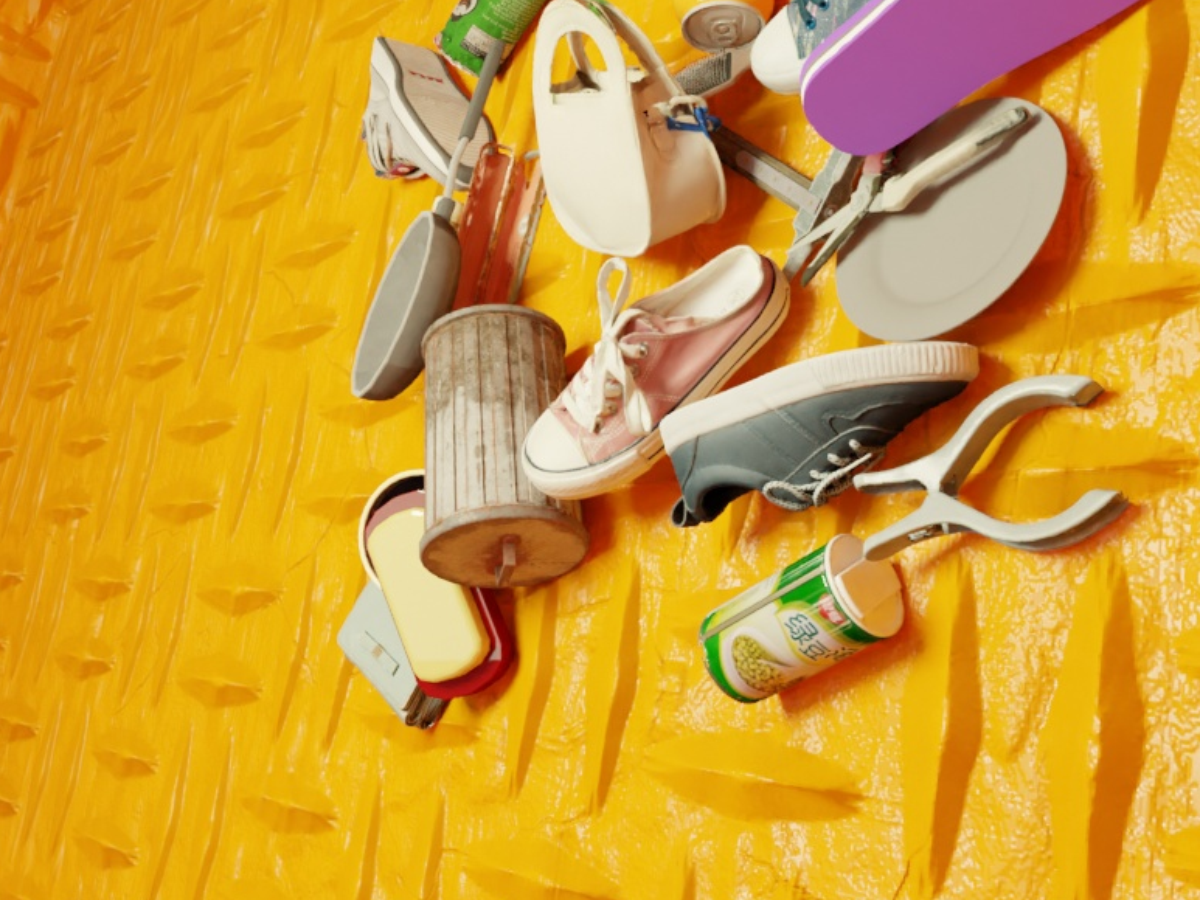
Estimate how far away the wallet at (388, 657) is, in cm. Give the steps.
Opposite edges: (355, 600), (431, 727)
Real size parallel to the image plane ≈ 12.9 cm
Size in pixels = √((431 - 355)² + (727 - 600)²) = 148 px
Focal length ≈ 1420 px
Distance = focal length · real size / size in pixels = 1420 · 12.9 / 148 = 123.8 cm
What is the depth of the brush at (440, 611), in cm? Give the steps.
Opposite edges: (384, 483), (480, 691)
Real size parallel to the image plane ≈ 18.8 cm
Size in pixels = √((480 - 384)² + (691 - 483)²) = 229 px
Distance = focal length · real size / size in pixels = 1420 · 18.8 / 229 = 116.6 cm
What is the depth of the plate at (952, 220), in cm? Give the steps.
Opposite edges: (1019, 99), (888, 342)
Real size parallel to the image plane ≈ 17.8 cm
Size in pixels = √((1019 - 888)² + (342 - 99)²) = 276 px
Distance = focal length · real size / size in pixels = 1420 · 17.8 / 276 = 91.6 cm
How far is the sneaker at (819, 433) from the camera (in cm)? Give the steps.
Opposite edges: (675, 473), (979, 371)
Real size parallel to the image plane ≈ 20.6 cm
Size in pixels = √((979 - 675)² + (473 - 371)²) = 321 px
Distance = focal length · real size / size in pixels = 1420 · 20.6 / 321 = 91.1 cm
